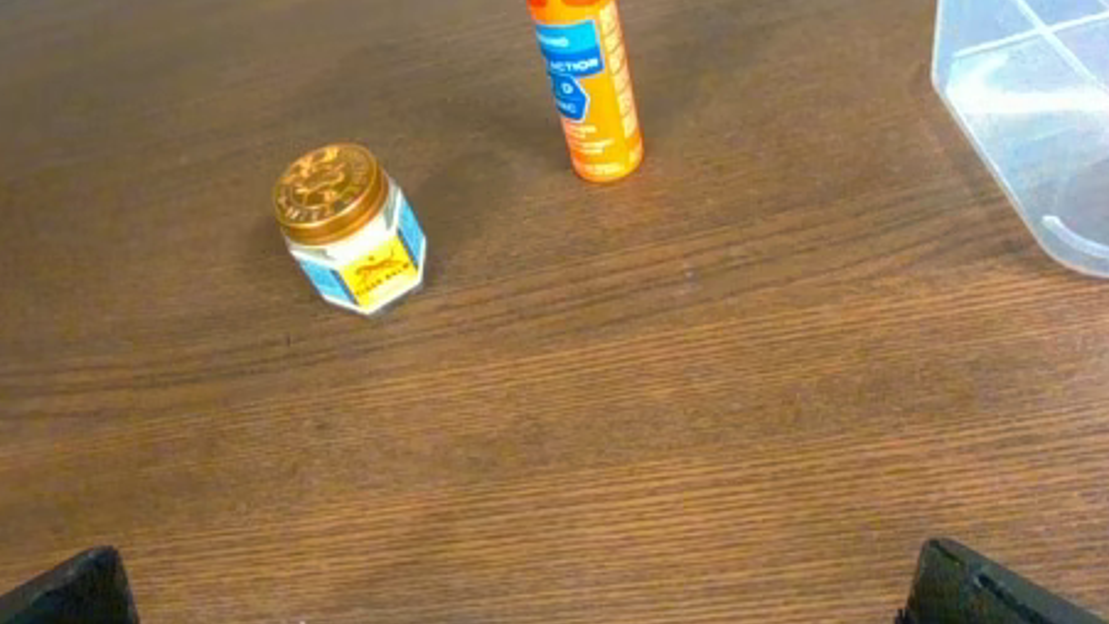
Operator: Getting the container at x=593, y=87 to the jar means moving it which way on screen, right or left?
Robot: Left.
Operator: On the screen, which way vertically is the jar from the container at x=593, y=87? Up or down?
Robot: Down.
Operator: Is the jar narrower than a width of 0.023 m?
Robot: No.
